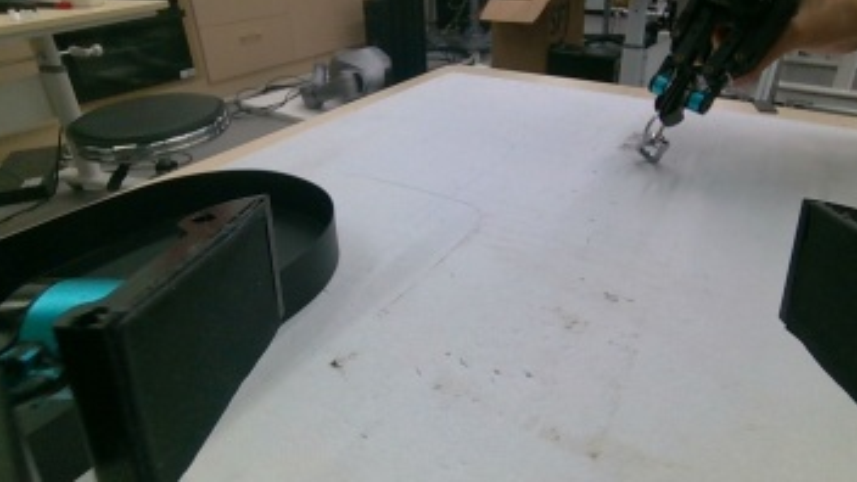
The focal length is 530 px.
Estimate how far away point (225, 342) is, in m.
0.072
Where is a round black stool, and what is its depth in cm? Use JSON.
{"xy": [144, 127], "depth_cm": 109.0}
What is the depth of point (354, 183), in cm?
41.3
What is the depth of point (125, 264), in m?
0.315
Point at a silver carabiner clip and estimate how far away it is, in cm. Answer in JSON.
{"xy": [653, 147], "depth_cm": 46.5}
